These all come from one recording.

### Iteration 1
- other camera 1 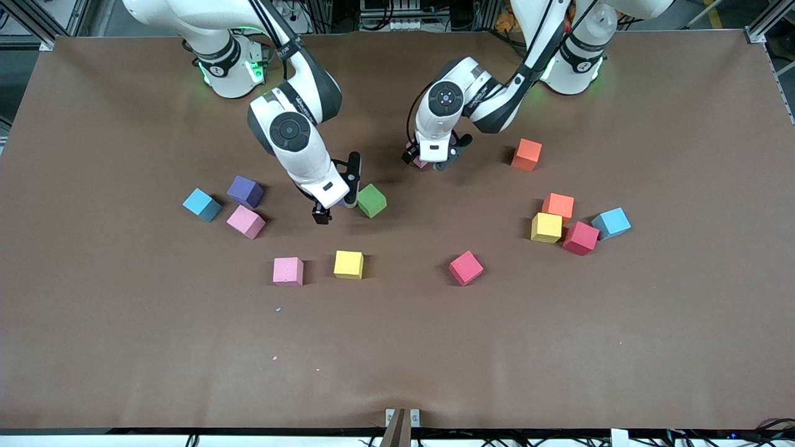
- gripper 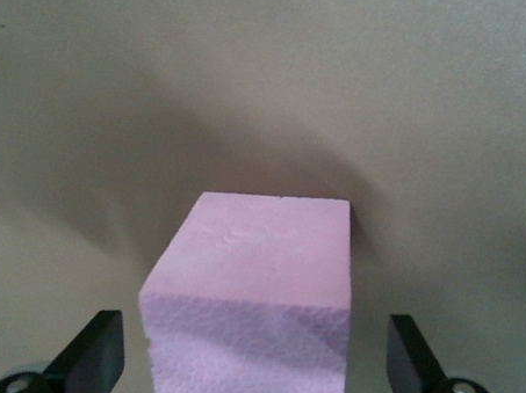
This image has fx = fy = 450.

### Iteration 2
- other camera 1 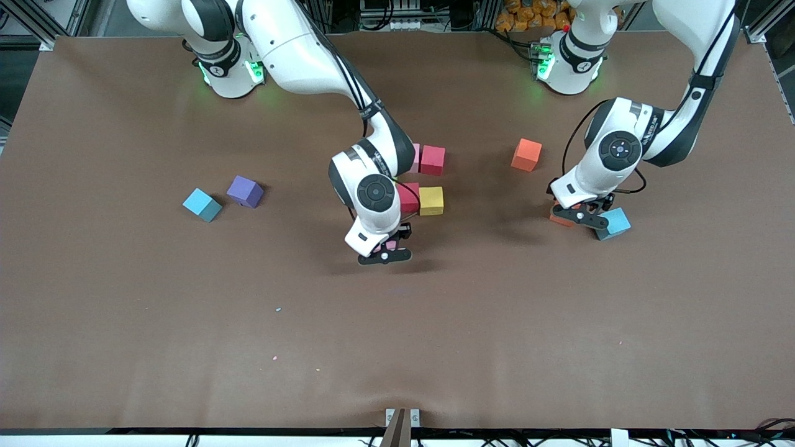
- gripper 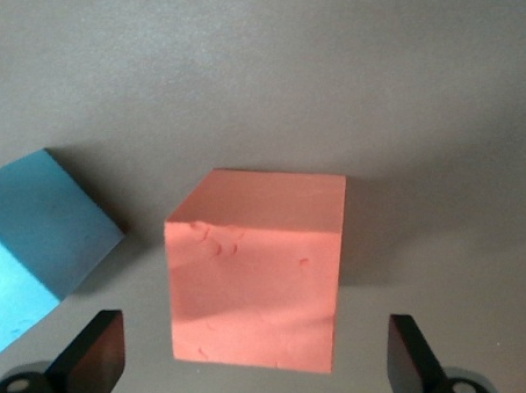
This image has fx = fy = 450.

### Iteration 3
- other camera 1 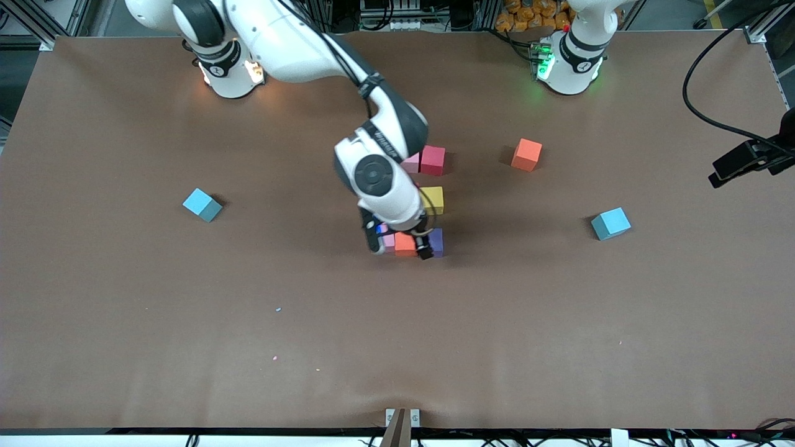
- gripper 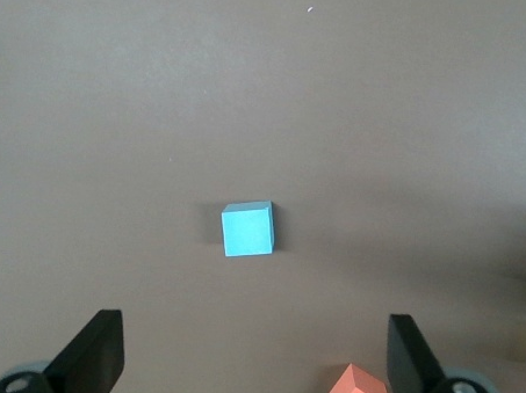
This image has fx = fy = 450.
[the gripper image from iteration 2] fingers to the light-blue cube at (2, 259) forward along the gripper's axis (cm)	0.8
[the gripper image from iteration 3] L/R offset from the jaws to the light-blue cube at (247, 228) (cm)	left 3.8
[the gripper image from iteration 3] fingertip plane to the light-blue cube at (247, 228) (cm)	41.6
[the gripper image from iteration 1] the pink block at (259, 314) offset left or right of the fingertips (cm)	right 0.4
